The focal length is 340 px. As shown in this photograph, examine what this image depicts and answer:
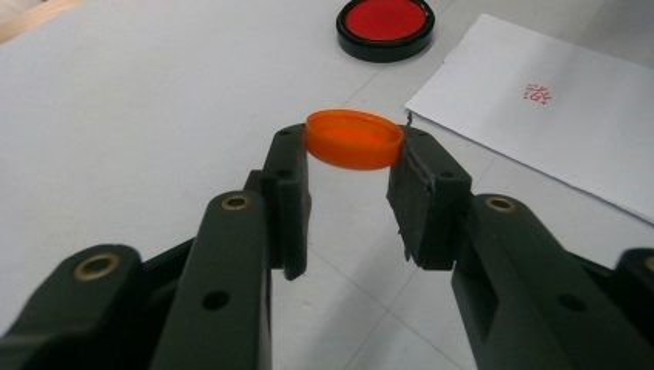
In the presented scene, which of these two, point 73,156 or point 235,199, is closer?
point 235,199

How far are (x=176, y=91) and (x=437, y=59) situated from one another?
18.1 centimetres

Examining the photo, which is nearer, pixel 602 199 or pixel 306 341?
pixel 306 341

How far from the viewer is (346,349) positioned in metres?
0.14

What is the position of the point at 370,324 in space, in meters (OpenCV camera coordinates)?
(0.018, 0.058, 0.140)

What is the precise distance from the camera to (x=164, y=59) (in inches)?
10.10

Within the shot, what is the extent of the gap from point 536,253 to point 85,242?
0.20m

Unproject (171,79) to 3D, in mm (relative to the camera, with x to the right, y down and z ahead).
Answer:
(-113, -77, 242)

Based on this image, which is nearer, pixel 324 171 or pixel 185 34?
pixel 324 171

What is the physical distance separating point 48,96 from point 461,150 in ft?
0.95

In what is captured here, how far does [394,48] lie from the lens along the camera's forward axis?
22.0 centimetres

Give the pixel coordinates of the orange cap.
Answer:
[353, 139]

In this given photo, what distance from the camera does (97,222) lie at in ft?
0.59

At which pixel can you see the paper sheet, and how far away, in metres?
(556, 139), 0.180 metres

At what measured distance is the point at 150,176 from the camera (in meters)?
0.20

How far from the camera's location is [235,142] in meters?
0.20

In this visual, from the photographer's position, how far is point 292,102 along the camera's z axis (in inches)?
8.54

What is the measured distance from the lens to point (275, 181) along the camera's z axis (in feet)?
0.25
